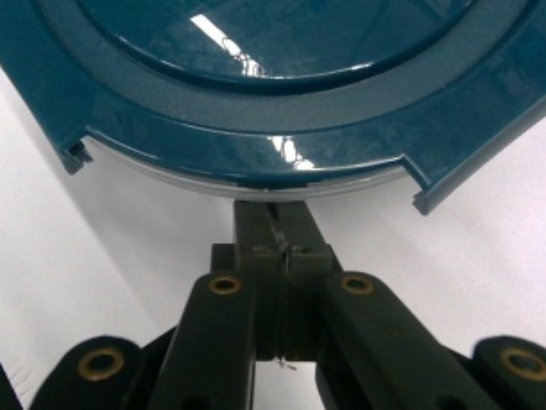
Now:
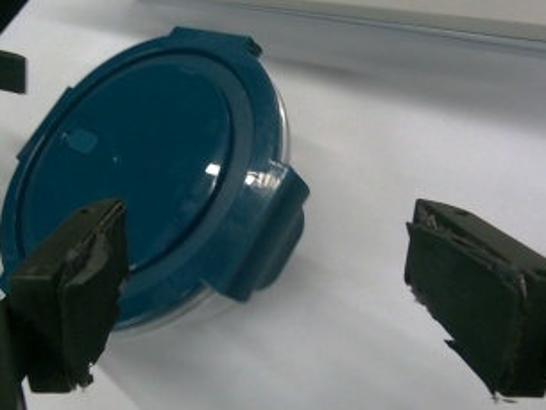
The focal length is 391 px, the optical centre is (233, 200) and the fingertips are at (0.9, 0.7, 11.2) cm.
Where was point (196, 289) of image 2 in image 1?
[381, 167]
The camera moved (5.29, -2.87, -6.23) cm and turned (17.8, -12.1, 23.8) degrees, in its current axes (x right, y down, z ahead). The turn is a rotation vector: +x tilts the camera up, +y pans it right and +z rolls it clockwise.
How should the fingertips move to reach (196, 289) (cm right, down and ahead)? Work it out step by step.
Same point in image 1: (381, 167)
Lens distortion: small
Corrected for the turn = (381, 167) rotated by (-17.8, 12.1, -23.8) degrees = (479, 207)
Parallax in x = 479 - 196 = 283 px
Pixels from centre = 479 - 233 = 246 px
Depth = (focal length × move right - pixels from centre × move ahead) / parallax = (391 × 5.29 - 246 × (-6.23)) / 283 = (2068.39 - (-1532.58)) / 283 = 3600.97 / 283 = 12.7 cm
Right of the camera = (x - centre x) × depth / focal length = (196 - 233) × 12.7 / 391 = -1.2 cm
Down from the camera = (y - centre y) × depth / focal length = (289 - 200) × 12.7 / 391 = 2.9 cm
From the fingertips = (right, down, depth) - fingertips = (-1.2, 2.9, 12.7) - (0.9, 0.7, 11.2) = (-2.1, 2.2, 1.5) cm
If I closed now, would that point be between the fingertips? no
